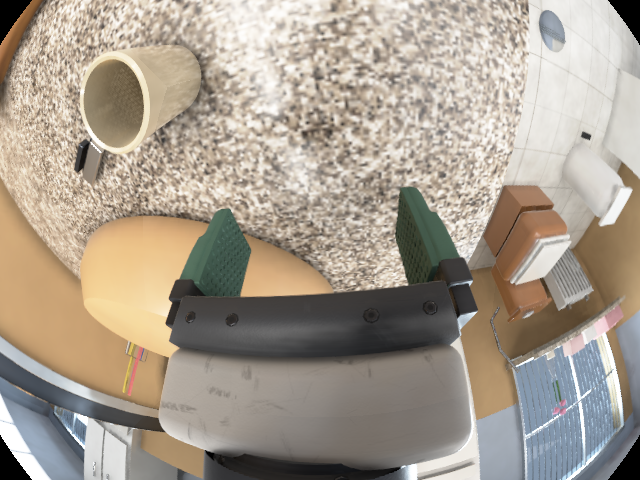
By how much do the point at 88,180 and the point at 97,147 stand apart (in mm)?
54

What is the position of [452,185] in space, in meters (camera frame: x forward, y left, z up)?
(0.178, -0.121, 0.050)

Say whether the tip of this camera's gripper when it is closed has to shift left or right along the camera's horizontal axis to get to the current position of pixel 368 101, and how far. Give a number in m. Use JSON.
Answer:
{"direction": "right", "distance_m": 0.035}

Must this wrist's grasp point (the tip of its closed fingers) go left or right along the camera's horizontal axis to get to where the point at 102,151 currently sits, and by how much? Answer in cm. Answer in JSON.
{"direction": "left", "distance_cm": 20.5}

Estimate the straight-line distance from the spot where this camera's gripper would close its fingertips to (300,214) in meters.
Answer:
0.079

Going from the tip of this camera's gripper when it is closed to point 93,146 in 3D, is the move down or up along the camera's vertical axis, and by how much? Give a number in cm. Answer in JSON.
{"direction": "up", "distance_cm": 7.8}

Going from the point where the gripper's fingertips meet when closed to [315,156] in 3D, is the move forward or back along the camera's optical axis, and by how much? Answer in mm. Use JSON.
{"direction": "forward", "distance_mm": 34}

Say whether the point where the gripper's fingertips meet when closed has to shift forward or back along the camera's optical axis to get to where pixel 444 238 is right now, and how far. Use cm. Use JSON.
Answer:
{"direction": "back", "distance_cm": 4.8}

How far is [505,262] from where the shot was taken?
3.797 feet

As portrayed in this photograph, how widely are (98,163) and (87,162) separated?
1.9 cm

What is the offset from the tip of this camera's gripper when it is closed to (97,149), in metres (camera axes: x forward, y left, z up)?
(-0.004, 0.209, 0.075)

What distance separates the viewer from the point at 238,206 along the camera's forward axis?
200 millimetres

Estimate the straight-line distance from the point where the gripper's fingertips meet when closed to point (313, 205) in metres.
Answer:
0.072

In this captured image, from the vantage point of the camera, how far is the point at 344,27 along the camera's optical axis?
3.71 inches

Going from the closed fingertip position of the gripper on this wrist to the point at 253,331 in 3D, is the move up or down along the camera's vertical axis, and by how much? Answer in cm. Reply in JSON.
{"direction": "down", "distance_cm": 3.8}

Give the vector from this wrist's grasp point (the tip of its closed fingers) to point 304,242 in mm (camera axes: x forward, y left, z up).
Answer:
(104, 14, -13)

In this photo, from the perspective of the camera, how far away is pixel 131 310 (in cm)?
17.8

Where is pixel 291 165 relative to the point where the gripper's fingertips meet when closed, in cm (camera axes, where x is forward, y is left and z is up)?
(3.9, 2.0, 4.8)

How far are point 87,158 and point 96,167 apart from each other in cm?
1.6

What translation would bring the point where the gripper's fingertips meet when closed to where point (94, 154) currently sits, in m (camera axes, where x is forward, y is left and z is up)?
(-0.002, 0.217, 0.073)
